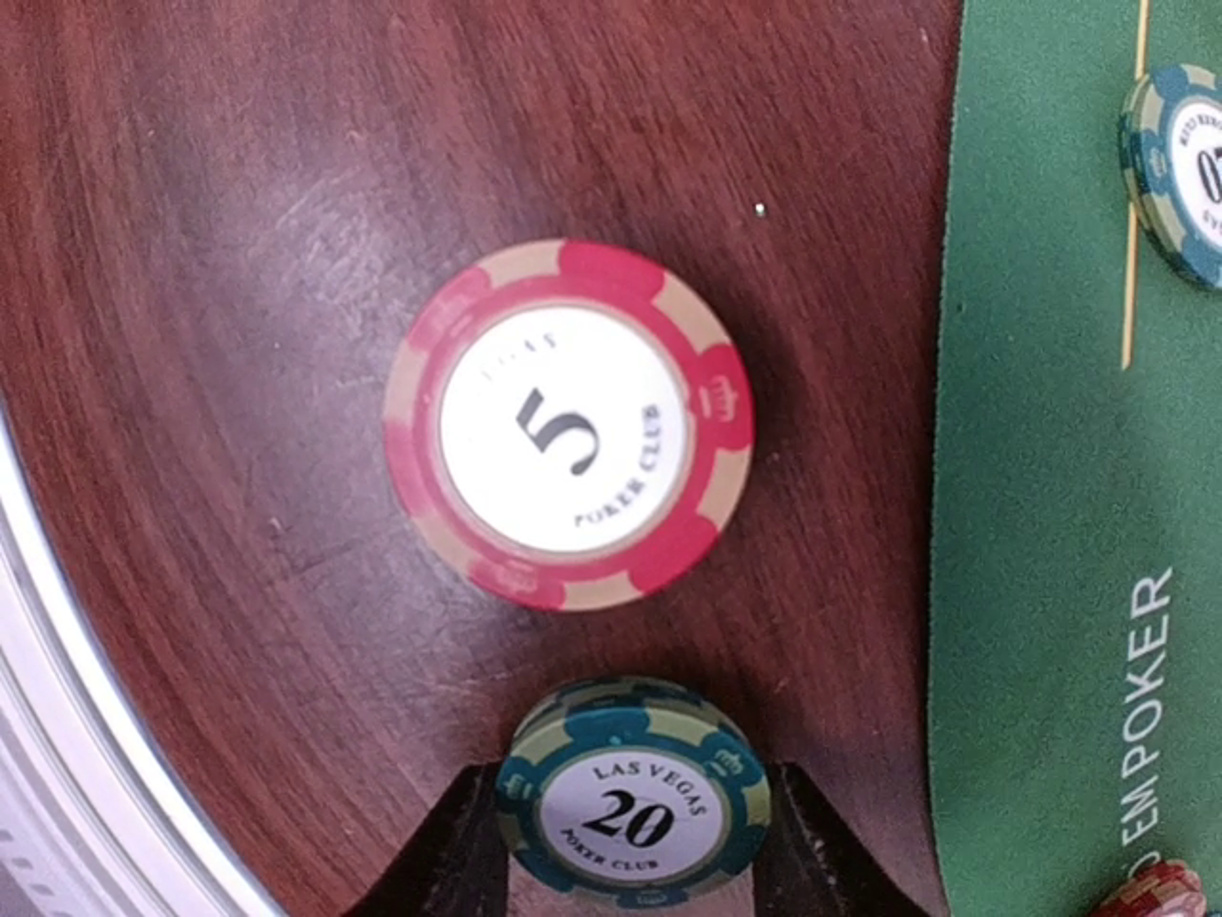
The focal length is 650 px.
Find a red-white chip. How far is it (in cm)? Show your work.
Position in the image: (569, 419)
Opposite edges: (403, 342), (732, 507)
Apparent span = sqrt((732 - 403)^2 + (507 - 342)^2) = 368 px
Actual span ≈ 3.9 cm
Depth = focal length * actual span / apparent span = 650 * 3.9 / 368 = 6.9 cm
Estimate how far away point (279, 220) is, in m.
0.087
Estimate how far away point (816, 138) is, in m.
0.082
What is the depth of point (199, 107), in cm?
8.4
